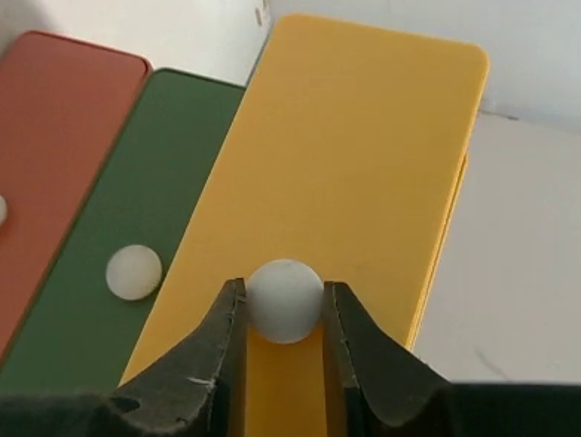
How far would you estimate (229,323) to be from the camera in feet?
0.382

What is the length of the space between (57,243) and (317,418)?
143mm

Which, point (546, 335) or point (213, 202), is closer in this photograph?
point (213, 202)

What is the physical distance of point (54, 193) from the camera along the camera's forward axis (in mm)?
246

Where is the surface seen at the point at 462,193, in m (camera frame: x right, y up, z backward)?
(0.189, 0.027, -0.640)

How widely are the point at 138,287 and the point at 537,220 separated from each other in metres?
0.511

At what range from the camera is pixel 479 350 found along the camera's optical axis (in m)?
0.588

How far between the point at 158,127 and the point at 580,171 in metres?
0.529

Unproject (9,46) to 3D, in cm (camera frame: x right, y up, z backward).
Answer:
(-13.6, 8.3, -27.9)

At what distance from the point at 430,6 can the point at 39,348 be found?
1.568ft

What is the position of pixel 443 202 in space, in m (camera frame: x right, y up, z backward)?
(0.042, 0.004, -0.162)

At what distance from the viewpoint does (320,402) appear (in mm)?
146

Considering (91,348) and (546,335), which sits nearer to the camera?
(91,348)

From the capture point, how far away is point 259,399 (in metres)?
0.147

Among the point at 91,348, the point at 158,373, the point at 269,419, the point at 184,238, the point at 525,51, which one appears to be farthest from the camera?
the point at 525,51

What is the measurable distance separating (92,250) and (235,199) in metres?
0.094

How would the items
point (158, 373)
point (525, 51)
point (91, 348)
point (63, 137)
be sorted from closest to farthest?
point (158, 373) < point (91, 348) < point (63, 137) < point (525, 51)

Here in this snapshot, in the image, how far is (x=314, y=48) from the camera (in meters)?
0.182

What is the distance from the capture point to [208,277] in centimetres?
16.3

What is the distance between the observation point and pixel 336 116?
0.174m

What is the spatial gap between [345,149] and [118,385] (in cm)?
10.5

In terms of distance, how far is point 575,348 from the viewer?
0.576 m

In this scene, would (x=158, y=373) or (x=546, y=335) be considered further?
(x=546, y=335)
